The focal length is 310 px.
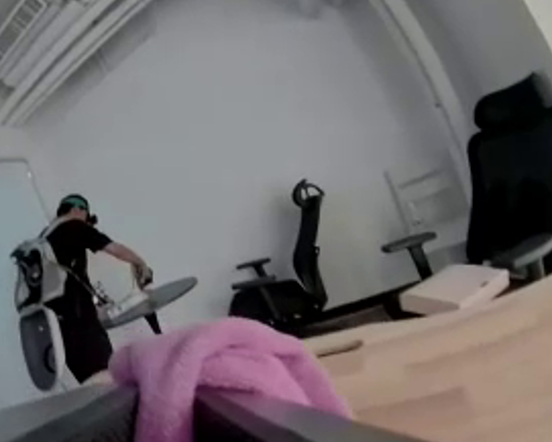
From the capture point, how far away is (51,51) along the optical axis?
176.4 cm

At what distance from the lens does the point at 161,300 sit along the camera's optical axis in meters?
1.650

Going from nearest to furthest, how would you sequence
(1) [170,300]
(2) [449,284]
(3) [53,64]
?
(2) [449,284]
(1) [170,300]
(3) [53,64]

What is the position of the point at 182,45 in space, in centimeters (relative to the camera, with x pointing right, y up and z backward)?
(-64.4, 138.0, -214.9)

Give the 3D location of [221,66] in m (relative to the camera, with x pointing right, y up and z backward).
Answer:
(-0.346, 1.139, -2.128)

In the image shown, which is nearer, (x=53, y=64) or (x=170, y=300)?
(x=170, y=300)

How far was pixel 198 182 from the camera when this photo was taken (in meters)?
2.254

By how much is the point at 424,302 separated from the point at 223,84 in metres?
1.879

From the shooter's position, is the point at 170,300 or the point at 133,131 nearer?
the point at 170,300

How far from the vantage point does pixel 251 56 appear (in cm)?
208.5

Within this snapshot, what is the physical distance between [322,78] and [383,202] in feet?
2.906

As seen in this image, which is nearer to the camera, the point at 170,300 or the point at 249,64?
the point at 170,300

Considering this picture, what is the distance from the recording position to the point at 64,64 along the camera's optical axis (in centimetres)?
191.5

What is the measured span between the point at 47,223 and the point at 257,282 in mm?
2107

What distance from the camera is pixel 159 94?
222.1 cm

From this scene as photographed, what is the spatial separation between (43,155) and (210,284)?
214.7 centimetres

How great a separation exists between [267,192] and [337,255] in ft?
2.084

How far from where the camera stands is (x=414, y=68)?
5.347 ft

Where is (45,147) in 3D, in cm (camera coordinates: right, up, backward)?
(-224.6, 79.3, -245.7)

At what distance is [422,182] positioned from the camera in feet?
6.534

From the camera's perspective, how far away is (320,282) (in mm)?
1847

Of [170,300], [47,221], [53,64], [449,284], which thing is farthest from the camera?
[47,221]

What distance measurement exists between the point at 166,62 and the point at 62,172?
1.459m
